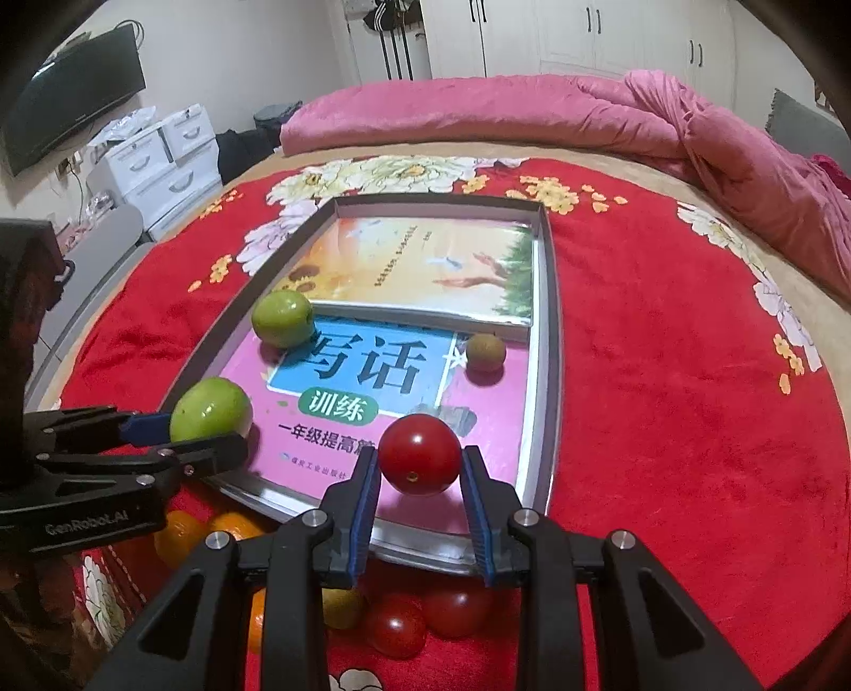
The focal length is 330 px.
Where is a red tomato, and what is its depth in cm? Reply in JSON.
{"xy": [418, 449], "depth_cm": 10.6}
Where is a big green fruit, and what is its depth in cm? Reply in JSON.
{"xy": [214, 406], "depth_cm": 14.1}
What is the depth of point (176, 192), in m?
0.940
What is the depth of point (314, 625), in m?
0.047
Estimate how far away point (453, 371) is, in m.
0.193
